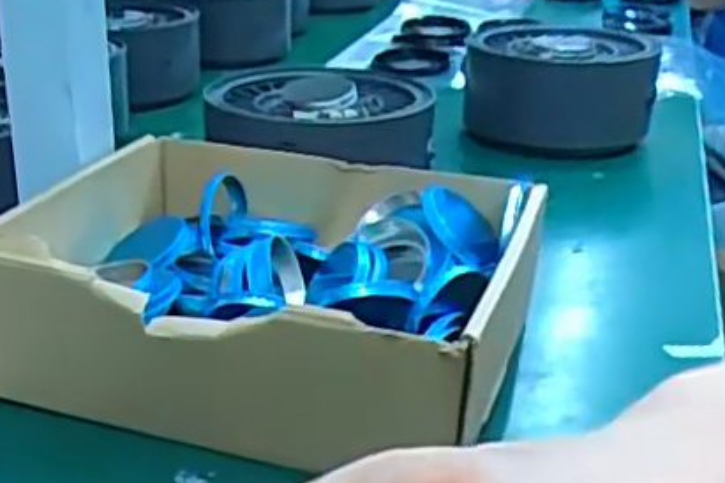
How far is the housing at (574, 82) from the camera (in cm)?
77.2
